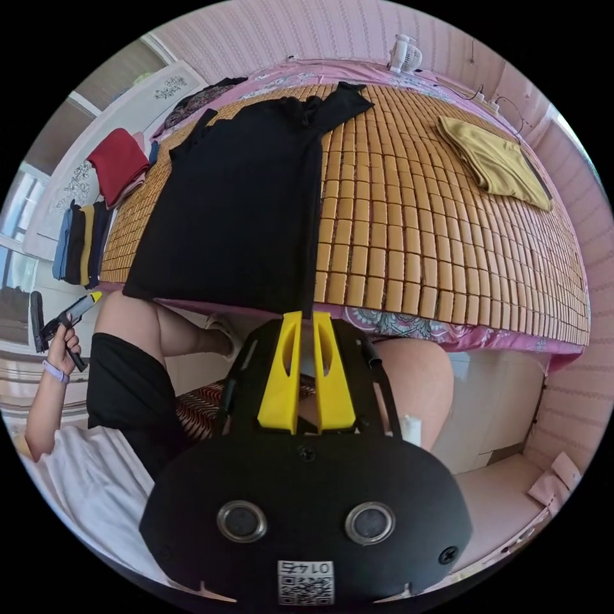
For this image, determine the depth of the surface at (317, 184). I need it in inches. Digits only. 12.0
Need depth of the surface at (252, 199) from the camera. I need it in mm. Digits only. 335
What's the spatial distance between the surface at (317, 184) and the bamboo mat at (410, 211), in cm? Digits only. 18.7
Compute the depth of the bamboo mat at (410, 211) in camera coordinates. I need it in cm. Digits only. 27.0
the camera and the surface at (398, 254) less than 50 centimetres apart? yep
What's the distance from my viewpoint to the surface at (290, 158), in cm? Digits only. 33.1
